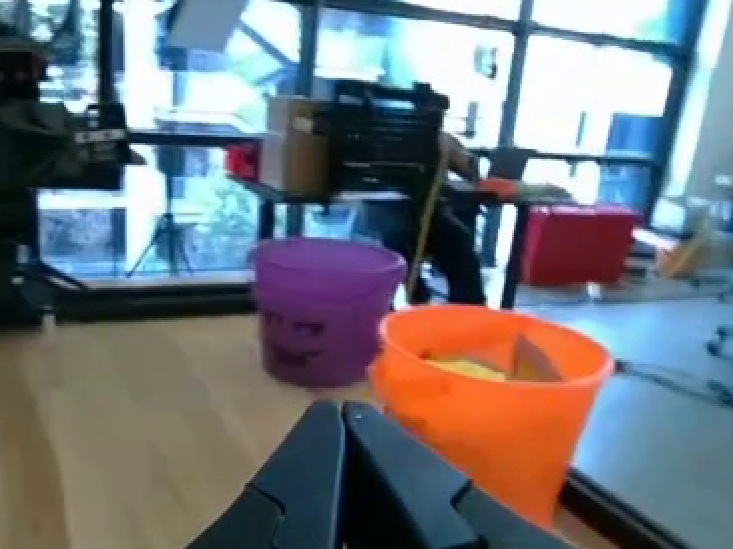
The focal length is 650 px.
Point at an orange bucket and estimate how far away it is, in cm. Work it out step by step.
Pixel: (503, 427)
Edge pixels: (377, 357), (579, 436)
Size in pixels = √((579 − 377)² + (436 − 357)²) = 217 px
Physical size ≈ 12.5 cm
Distance = focal length × physical size ÷ size in pixels = 650 × 12.5 ÷ 217 = 37.4 cm
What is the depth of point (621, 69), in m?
4.624
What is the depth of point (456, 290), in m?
3.456
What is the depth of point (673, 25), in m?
4.619
